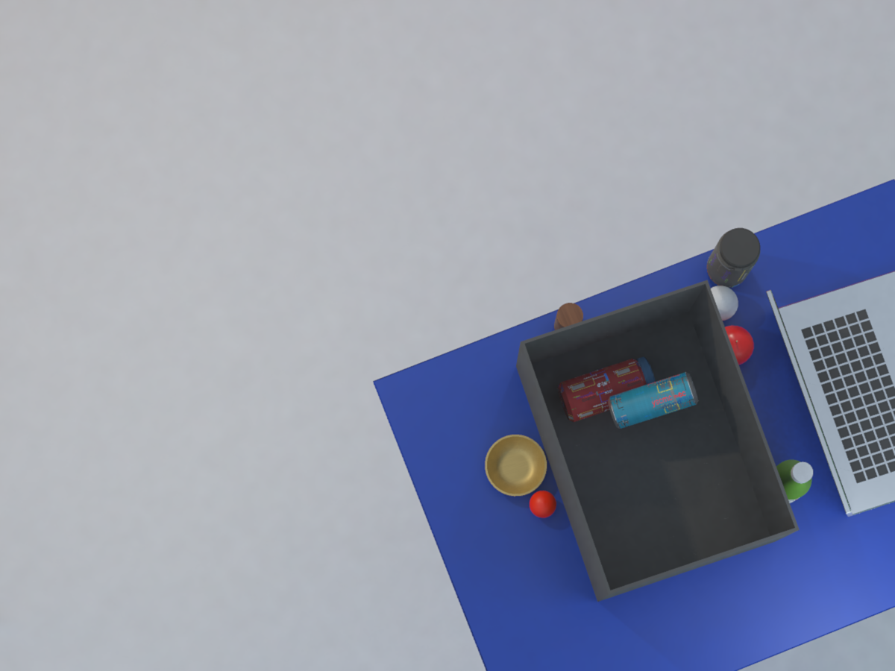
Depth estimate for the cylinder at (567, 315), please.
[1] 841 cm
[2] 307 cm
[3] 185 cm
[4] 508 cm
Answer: 2
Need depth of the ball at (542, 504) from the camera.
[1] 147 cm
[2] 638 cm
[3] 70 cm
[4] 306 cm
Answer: 4
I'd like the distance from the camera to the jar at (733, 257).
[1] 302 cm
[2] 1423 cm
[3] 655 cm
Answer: 1
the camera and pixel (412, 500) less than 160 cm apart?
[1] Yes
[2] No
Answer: 2
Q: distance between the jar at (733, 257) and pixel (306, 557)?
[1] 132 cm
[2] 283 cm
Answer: 1
